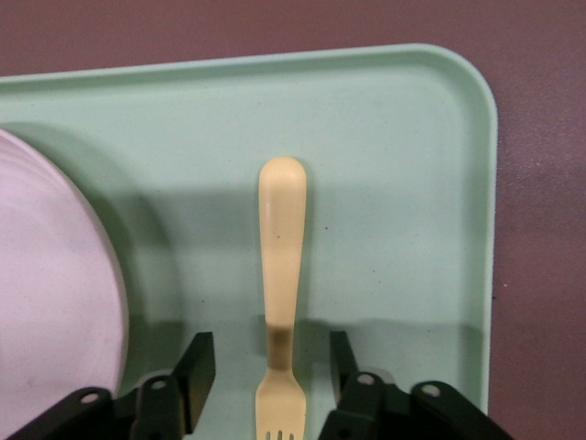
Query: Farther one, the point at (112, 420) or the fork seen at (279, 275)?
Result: fork seen at (279, 275)
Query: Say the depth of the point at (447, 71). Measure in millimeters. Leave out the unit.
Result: 147
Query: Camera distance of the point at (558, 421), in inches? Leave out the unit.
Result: 6.3
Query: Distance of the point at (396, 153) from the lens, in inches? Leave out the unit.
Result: 6.2
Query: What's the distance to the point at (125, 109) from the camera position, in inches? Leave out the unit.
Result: 6.9
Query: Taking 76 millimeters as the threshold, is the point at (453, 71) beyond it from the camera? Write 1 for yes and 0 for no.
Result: 1
